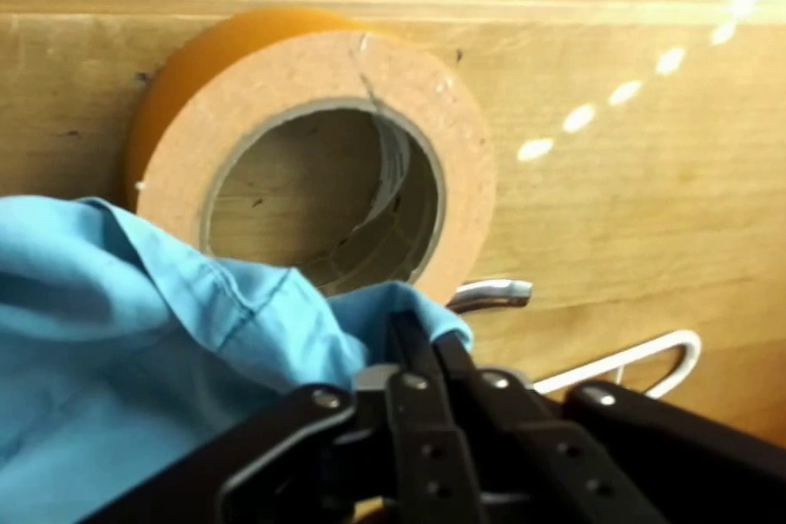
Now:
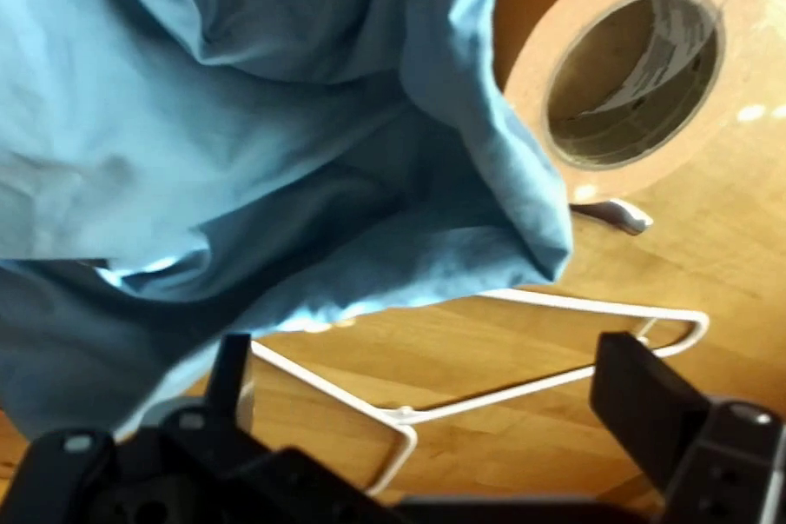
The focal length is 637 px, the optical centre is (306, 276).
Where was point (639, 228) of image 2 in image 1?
[523, 297]
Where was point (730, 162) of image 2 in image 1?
[595, 176]
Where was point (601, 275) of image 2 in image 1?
[518, 355]
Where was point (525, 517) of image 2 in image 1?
on the gripper
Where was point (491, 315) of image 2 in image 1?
hidden
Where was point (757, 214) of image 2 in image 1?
[677, 205]
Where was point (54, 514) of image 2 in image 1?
on the gripper
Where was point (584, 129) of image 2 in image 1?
[351, 256]
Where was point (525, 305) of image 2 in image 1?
hidden
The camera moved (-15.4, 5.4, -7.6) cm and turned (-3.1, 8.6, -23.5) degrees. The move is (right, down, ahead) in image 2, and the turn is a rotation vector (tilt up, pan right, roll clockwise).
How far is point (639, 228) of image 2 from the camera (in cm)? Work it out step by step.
In image 1: (523, 297)
Lens distortion: small
Without the rotation = (523, 297) rotated by (3.1, -8.6, 23.5) degrees = (405, 326)
Parallax in x = 405 - 639 = -234 px
Pixels from centre = 405 - 306 = 99 px
Depth = (focal length * move right - pixels from centre * move ahead) / parallax = (637 * (-15.4) - 99 * (-7.6)) / (-234) = (-9809.8 - (-752.4)) / (-234) = -9057.4 / (-234) = 38.7 cm
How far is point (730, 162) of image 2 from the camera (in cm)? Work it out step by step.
In image 1: (595, 176)
Lens distortion: small
Without the rotation = (595, 176) rotated by (3.1, -8.6, 23.5) degrees = (511, 247)
Parallax in x = 511 - 730 = -219 px
Pixels from centre = 511 - 306 = 205 px
Depth = (focal length * move right - pixels from centre * move ahead) / parallax = (637 * (-15.4) - 205 * (-7.6)) / (-219) = (-9809.8 - (-1558)) / (-219) = -8251.8 / (-219) = 37.7 cm
